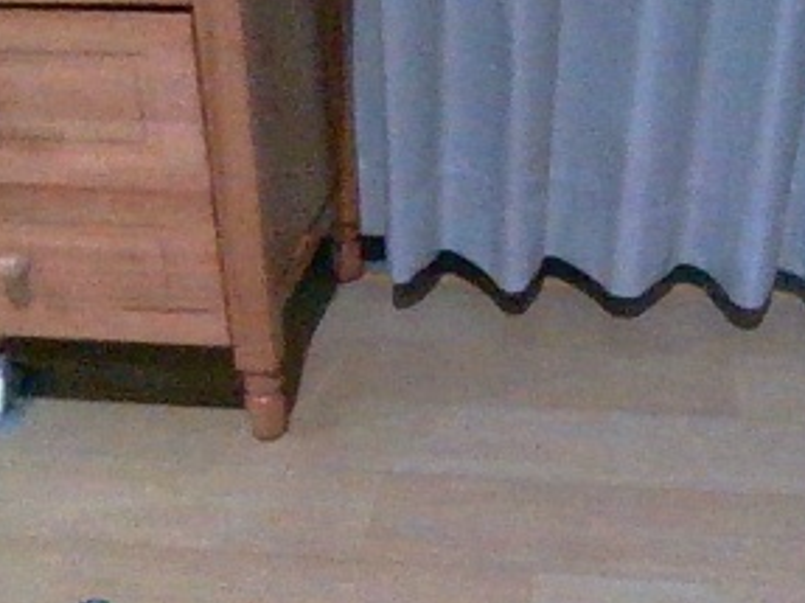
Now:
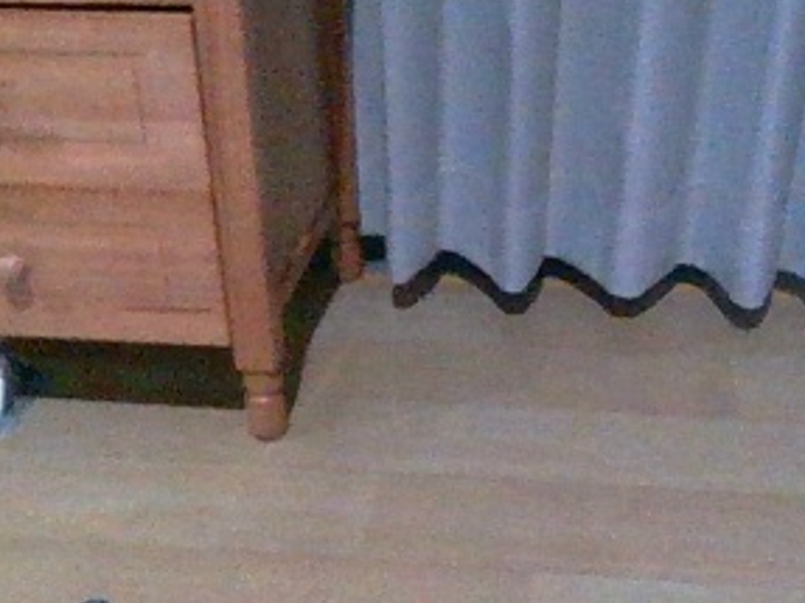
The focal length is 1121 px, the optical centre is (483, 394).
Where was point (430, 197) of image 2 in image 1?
[430, 198]
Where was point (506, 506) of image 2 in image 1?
[506, 506]
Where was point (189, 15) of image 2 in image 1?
[188, 15]
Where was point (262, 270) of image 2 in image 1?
[261, 270]
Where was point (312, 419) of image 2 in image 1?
[313, 419]
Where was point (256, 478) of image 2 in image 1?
[256, 478]
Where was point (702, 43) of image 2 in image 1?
[702, 43]
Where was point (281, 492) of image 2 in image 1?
[282, 492]
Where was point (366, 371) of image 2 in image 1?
[366, 371]
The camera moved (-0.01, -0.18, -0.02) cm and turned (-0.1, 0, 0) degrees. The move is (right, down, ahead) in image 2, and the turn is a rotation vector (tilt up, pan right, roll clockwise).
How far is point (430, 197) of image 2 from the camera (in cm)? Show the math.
In image 1: (430, 198)
Lens distortion: small
With the camera's turn undone = (430, 198) rotated by (0.1, 0, 0) degrees = (430, 196)
Disparity in y = 196 - 197 = -1 px, too small to triangulate
Estimated depth ≈ 121.5 cm
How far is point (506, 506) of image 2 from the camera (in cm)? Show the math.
In image 1: (506, 506)
Lens distortion: small
With the camera's turn undone = (506, 506) rotated by (0.1, 0, 0) degrees = (506, 504)
Disparity in y = 504 - 506 = -2 px, too small to triangulate
Estimated depth ≈ 100.7 cm
